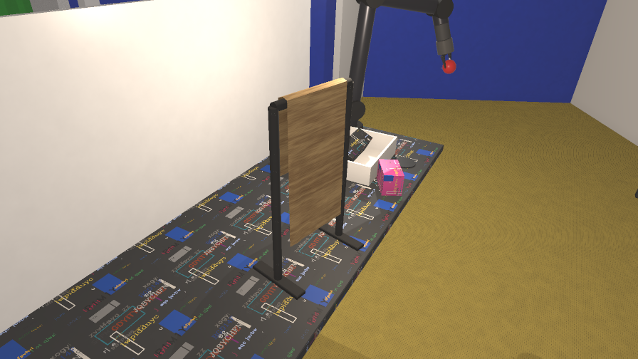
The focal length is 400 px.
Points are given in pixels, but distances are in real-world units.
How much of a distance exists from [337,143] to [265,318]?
440mm

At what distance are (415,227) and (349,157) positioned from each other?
1.278 m

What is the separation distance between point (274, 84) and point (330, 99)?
87.1cm

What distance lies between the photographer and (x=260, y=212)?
50.14 inches

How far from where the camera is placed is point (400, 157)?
1.624 metres

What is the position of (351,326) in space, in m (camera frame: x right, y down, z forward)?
(0.153, 0.693, 1.899)

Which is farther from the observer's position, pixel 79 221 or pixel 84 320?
pixel 79 221

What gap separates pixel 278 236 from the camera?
36.82 inches

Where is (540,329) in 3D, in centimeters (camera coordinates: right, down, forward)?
(105.5, 71.3, 191.8)

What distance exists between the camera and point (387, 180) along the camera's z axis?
135.1 cm

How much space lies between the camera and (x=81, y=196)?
106.3 centimetres

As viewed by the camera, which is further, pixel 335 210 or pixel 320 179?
pixel 335 210

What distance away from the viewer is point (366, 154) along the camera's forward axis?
1639 millimetres

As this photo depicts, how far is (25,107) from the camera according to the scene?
0.887 meters

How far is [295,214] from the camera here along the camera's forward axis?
940 millimetres

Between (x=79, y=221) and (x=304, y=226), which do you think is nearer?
(x=304, y=226)

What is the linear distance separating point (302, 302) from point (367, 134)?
859mm
